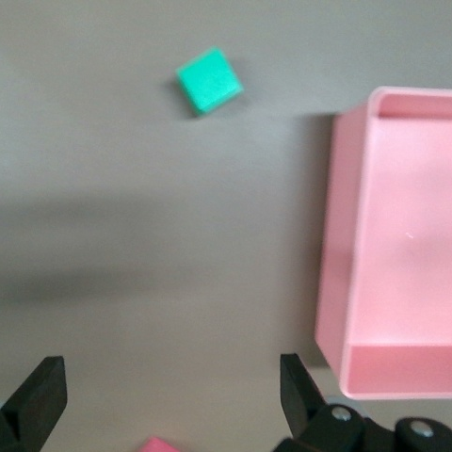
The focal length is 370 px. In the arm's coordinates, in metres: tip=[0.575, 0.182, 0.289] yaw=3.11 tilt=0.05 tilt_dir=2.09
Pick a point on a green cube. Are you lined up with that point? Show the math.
Green cube: pixel (208, 80)
Spot straight below the gripper: (179, 238)
Gap right in the picture ≈ 0.034 m
Gap up in the picture ≈ 0.174 m
Picture right, in the arm's axes = (cos(yaw), sin(yaw)) = (cos(3.11), sin(3.11)) = (-1.000, 0.032)
Picture up, in the arm's axes = (-sin(yaw), cos(yaw)) = (-0.032, -1.000)
Move = gap right × picture right + gap up × picture up = 0.034 × (-1.000, 0.032) + 0.174 × (-0.032, -1.000) = (-0.040, -0.173) m
Goal = tip + move = (0.575, 0.182) + (-0.040, -0.173) = (0.535, 0.009) m
Distance to move = √((-0.040)² + (-0.173)²) = 0.178 m
Lined up (within 0.02 m)? 0.178 ≥ 0.02, so no
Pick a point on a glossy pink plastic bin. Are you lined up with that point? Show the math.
Glossy pink plastic bin: pixel (407, 319)
Spot straight below the gripper: (179, 238)
Gap right in the picture ≈ 0.302 m
Gap up in the picture ≈ -0.119 m
Picture right, in the arm's axes = (cos(yaw), sin(yaw)) = (cos(3.11), sin(3.11)) = (-1.000, 0.032)
Picture up, in the arm's axes = (-sin(yaw), cos(yaw)) = (-0.032, -1.000)
Move = gap right × picture right + gap up × picture up = 0.302 × (-1.000, 0.032) + (-0.119) × (-0.032, -1.000) = (-0.298, 0.129) m
Goal = tip + move = (0.575, 0.182) + (-0.298, 0.129) = (0.277, 0.311) m
Distance to move = √((-0.298)² + 0.129²) = 0.325 m
Lined up (within 0.02 m)? 0.325 ≥ 0.02, so no
